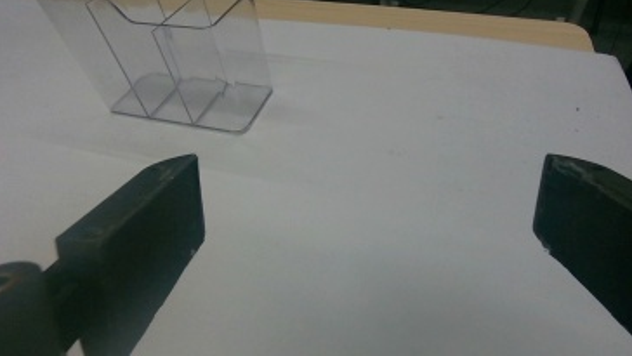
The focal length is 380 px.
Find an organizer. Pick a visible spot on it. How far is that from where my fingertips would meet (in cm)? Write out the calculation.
Where the fingertips would meet: pixel (362, 169), depth ≈ 11.2 cm
Organizer: pixel (172, 75), depth ≈ 25.7 cm
Ahead = object depth − fingertip depth = 25.7 − 11.2 = 14.5 cm
Right of the fingertips ≈ -11.8 cm
Down from the fingertips ≈ -5.5 cm
Distance = √(ahead² + right² + down²) = √(14.5² + (-11.8)² + (-5.5)²) = 19.5 cm
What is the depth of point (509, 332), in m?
0.17
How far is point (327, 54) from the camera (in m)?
0.35
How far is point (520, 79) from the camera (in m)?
0.31
